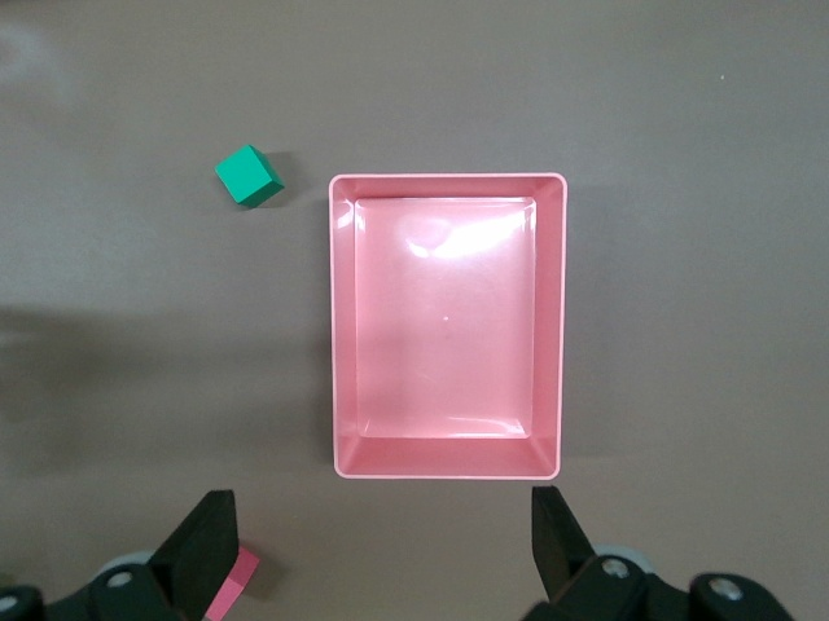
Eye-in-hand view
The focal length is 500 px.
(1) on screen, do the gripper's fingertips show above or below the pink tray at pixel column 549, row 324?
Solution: below
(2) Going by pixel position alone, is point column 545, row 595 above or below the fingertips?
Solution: below
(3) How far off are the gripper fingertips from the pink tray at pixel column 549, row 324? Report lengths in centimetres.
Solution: 42.0 cm
